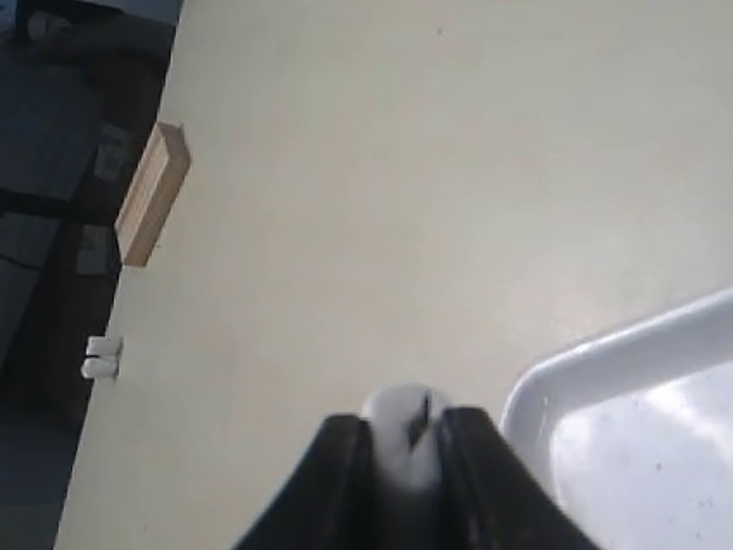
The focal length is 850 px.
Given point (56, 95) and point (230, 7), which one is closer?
point (230, 7)

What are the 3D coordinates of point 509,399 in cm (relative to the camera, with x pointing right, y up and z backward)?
(5.2, -4.5, -31.0)

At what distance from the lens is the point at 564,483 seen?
0.292 metres

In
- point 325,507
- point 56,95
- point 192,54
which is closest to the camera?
point 325,507

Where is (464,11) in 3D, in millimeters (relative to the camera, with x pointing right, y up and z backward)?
(46, 123, -392)

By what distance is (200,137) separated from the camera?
0.681 m

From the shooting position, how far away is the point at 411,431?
110 millimetres

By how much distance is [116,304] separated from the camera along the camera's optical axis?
0.810m

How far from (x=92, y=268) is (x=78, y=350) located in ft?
0.610

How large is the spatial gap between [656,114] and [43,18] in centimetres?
186.0

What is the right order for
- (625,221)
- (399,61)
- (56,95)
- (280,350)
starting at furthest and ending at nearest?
(56,95) > (280,350) > (399,61) > (625,221)

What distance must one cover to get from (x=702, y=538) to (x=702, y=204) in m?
0.100

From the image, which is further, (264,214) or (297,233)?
(264,214)

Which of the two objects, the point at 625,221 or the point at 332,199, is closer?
the point at 625,221

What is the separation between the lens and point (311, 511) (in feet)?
0.295

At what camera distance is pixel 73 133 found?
1.839 meters

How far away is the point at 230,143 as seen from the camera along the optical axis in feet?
2.043

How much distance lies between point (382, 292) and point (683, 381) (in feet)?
0.601

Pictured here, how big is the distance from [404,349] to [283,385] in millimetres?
121

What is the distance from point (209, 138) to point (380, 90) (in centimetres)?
25.3

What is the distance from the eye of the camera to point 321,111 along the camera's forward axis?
0.503m

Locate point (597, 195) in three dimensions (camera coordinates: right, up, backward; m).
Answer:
(0.083, 0.028, -0.302)

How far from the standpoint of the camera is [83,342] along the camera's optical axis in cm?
181.1
